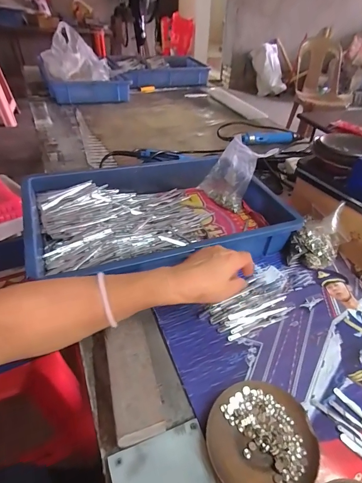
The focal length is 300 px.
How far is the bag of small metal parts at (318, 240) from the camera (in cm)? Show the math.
Edges: (343, 202), (306, 267)
Real size ≈ 13.6 cm
Size in the image = √((343 − 306)² + (267 − 202)²) = 75 px
Distance = focal length × real size ÷ size in the image = 300 × 13.6 ÷ 75 = 54.4 cm
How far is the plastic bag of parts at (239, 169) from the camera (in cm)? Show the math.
Edges: (276, 148), (234, 212)
Real size ≈ 17.1 cm
Size in the image = √((276 − 234)² + (212 − 148)²) = 77 px
Distance = focal length × real size ÷ size in the image = 300 × 17.1 ÷ 77 = 66.6 cm
